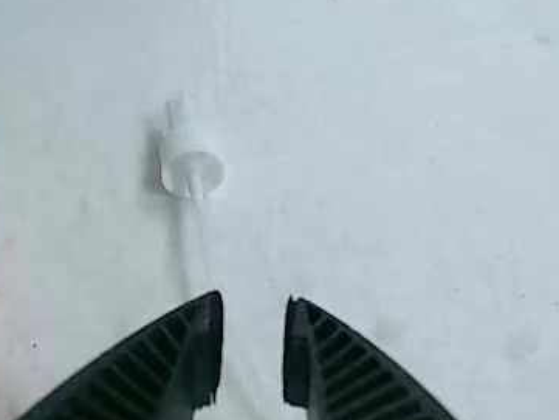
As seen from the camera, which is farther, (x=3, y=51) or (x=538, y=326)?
(x=3, y=51)

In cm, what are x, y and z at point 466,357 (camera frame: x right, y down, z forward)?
(6.8, 5.4, 25.6)

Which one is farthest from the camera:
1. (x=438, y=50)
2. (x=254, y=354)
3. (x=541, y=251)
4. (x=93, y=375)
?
(x=438, y=50)

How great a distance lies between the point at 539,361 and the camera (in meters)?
0.26

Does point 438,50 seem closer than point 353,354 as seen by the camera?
No

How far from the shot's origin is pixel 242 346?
0.803 feet

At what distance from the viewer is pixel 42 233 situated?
26.0cm

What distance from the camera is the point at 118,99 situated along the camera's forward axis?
0.31 m

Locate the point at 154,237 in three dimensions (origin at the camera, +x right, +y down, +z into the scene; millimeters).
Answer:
(-48, 11, 268)

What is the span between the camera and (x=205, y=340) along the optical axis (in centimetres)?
12.7

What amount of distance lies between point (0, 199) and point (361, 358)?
19.5 cm

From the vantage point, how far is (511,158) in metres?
0.33

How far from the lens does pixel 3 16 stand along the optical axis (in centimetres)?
33.8

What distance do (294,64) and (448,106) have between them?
78 millimetres

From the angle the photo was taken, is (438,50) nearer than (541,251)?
No

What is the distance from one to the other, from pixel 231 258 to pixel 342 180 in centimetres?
6.5

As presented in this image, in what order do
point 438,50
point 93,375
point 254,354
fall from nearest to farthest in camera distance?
point 93,375
point 254,354
point 438,50

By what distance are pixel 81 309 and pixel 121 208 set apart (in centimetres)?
4.7

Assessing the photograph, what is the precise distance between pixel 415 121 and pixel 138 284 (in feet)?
0.52

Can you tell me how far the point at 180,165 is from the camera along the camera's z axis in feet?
0.93

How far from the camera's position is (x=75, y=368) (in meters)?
0.23

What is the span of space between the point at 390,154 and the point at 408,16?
110 millimetres

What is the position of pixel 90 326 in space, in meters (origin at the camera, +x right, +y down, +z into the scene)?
(-0.065, 0.040, 0.239)
